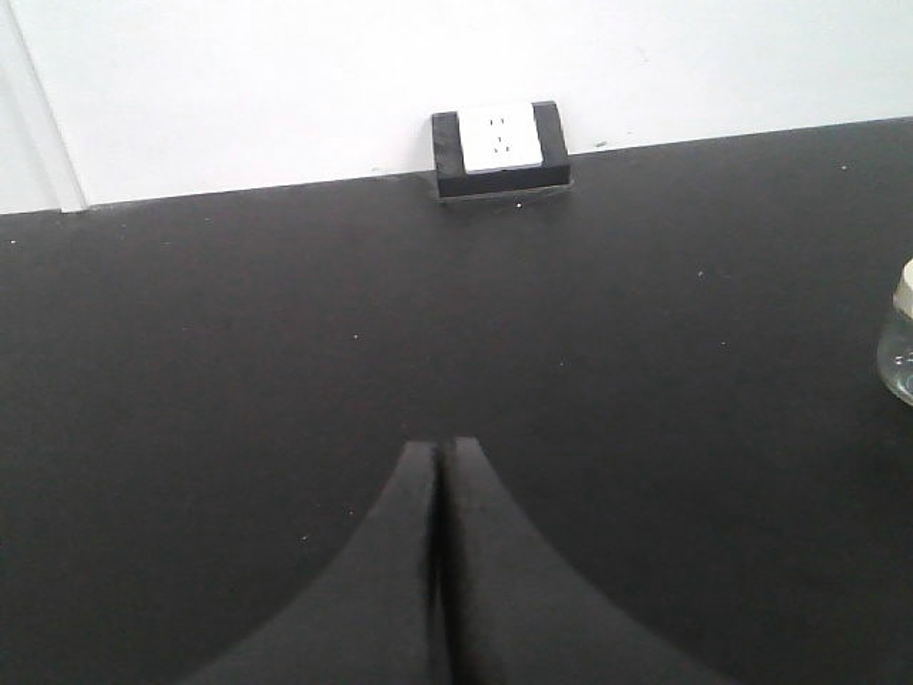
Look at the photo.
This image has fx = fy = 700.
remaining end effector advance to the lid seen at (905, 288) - 0.283 meters
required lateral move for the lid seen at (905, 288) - right
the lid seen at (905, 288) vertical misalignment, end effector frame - down: 0.067 meters
